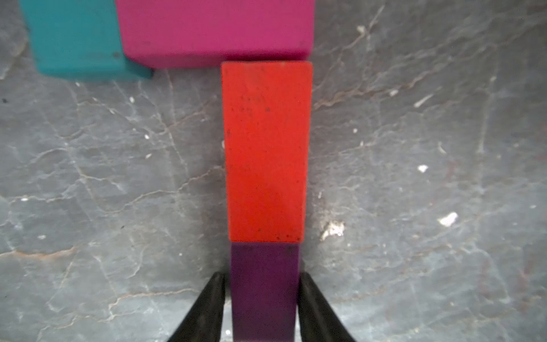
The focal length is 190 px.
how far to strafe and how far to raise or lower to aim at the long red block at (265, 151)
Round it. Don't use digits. zero centimetres to the left and six centimetres up
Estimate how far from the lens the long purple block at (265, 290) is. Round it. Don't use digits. eight centimetres
